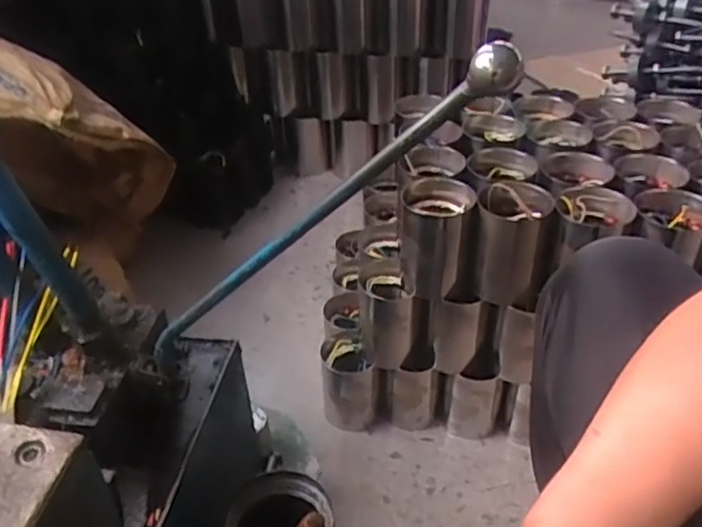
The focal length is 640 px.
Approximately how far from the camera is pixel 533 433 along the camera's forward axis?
0.56m

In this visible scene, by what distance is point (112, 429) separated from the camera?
60.1 cm

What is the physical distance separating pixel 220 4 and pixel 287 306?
0.76m

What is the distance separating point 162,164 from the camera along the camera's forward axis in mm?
1086

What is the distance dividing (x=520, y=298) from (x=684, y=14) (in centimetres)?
99.5

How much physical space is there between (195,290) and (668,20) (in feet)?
4.13

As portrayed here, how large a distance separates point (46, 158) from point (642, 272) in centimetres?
87.0

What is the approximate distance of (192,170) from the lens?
4.619 feet

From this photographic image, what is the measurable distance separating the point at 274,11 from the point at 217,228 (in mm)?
519

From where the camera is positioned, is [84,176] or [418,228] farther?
[84,176]

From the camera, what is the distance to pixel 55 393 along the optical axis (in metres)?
0.59

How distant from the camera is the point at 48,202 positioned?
1.07 meters

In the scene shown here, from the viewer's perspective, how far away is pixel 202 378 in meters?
0.74

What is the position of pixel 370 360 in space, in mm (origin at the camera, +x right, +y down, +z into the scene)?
(29, 144, 948)

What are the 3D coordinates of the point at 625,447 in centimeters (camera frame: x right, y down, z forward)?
(15.9, 10.7, 37.1)

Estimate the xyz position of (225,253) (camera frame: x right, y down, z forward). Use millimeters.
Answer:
(-286, -23, 1459)

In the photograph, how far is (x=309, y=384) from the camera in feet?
3.56

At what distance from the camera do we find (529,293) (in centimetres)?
84.8

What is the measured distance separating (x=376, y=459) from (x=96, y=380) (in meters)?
0.48

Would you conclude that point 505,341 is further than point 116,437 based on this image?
Yes

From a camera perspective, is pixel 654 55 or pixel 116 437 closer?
pixel 116 437

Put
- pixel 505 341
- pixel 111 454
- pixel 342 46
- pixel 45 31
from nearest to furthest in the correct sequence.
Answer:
pixel 111 454, pixel 505 341, pixel 45 31, pixel 342 46

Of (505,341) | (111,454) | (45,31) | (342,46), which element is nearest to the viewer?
(111,454)
